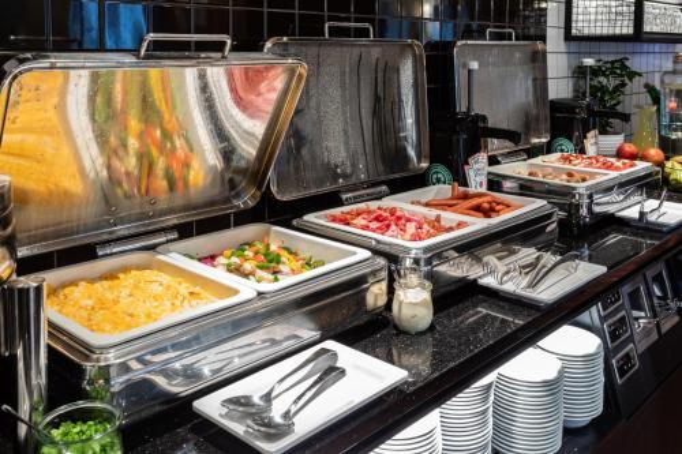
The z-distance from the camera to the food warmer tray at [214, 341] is 1.722 meters.
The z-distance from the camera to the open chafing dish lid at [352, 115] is 2.477 meters.
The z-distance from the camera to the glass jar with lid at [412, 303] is 1.972 meters.
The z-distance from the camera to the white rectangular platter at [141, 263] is 2.018 meters.
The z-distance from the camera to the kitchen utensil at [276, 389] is 1.739 meters.
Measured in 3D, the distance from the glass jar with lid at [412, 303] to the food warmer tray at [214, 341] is 0.406 meters.
